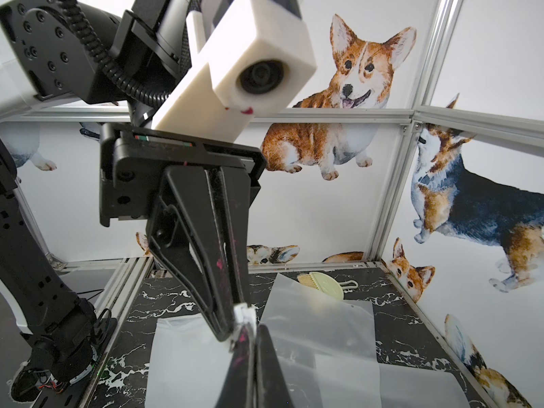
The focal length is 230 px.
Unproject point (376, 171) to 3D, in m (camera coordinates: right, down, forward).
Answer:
(0.293, -0.085, 0.668)

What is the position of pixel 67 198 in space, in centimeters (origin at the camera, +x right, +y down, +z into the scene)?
(-55.9, -1.5, 58.5)

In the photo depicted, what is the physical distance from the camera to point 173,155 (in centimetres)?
10.8

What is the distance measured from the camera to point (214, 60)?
7.8 cm

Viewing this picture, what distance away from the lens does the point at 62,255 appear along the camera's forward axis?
65.6 cm

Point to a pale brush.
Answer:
[321, 286]

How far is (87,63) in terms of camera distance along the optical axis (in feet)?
0.455

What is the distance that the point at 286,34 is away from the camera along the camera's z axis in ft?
0.227

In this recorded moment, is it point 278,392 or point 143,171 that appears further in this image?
point 143,171

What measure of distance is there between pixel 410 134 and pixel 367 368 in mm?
517

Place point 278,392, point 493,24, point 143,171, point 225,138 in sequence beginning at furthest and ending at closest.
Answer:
point 493,24
point 225,138
point 143,171
point 278,392

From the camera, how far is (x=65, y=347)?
34.6cm

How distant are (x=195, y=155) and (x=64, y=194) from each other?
2.296 feet

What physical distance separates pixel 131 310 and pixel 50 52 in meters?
0.552

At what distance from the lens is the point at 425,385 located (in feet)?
1.420

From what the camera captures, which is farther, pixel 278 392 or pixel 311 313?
pixel 311 313

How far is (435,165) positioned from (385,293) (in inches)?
12.80

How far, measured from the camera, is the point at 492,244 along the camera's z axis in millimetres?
449
